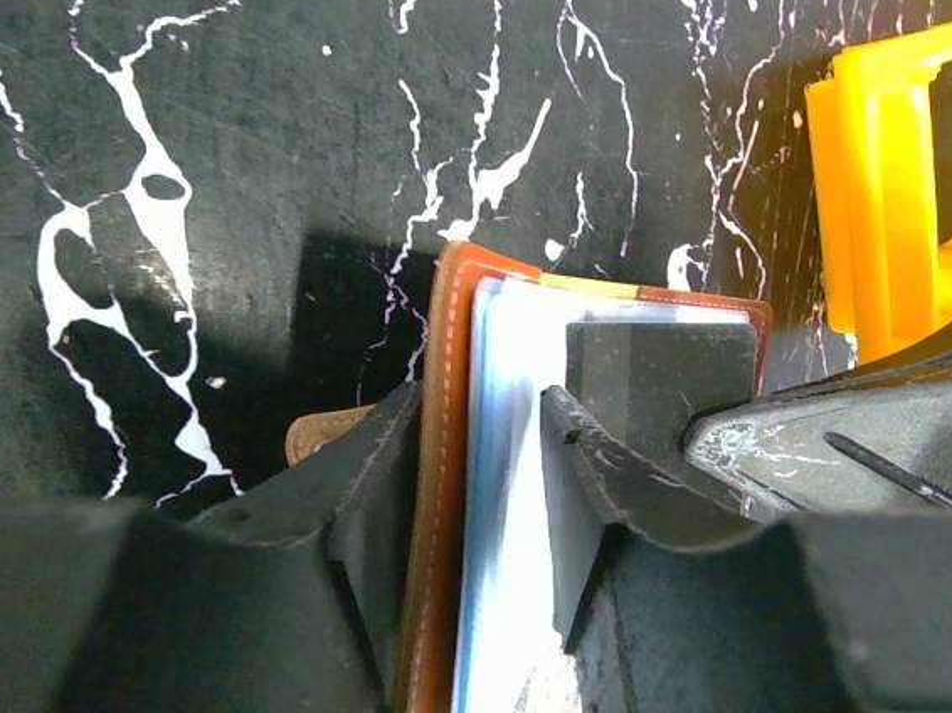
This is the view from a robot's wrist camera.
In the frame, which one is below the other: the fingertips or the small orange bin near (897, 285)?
the fingertips
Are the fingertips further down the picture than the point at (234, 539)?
no
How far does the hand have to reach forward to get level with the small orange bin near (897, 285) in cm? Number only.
7.8
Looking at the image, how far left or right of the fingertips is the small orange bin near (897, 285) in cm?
14.8 right
